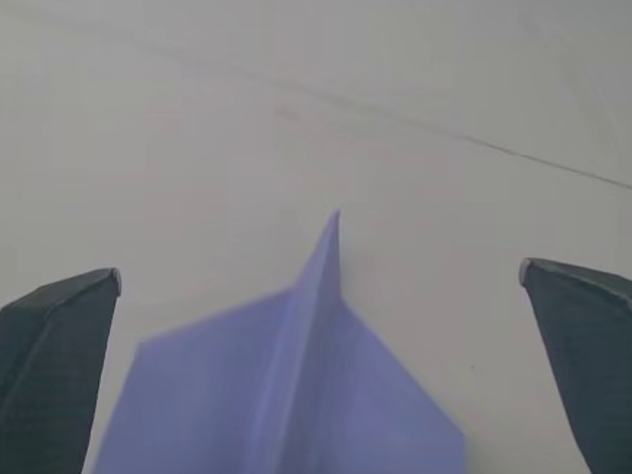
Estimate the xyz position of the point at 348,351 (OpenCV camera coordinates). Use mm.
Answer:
(10, 37, 186)

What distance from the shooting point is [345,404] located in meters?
0.174

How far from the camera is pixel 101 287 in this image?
0.092m

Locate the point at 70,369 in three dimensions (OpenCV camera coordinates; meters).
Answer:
(-0.034, 0.018, 0.078)

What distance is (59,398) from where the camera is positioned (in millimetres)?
73

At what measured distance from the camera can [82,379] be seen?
0.271ft

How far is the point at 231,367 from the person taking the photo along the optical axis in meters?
0.180

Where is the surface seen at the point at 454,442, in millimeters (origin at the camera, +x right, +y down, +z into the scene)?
(40, 59, 170)

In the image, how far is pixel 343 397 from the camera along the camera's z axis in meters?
0.175

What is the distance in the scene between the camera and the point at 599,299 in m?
0.083

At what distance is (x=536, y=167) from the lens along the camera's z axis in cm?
29.8

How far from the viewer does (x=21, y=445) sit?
6.3 cm
